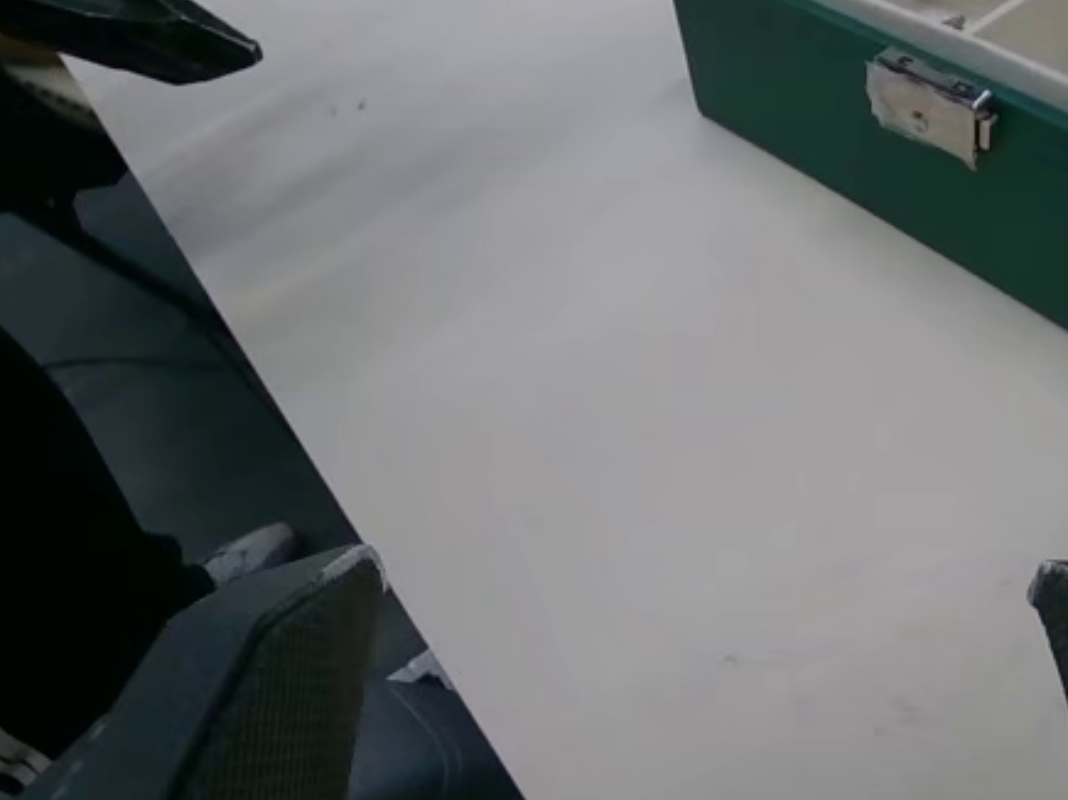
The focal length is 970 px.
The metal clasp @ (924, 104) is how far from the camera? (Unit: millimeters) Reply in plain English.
Looking through the camera, the metal clasp @ (924, 104) is about 223 millimeters away.
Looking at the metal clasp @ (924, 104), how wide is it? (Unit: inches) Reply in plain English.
The width of the metal clasp @ (924, 104) is 0.6 inches.
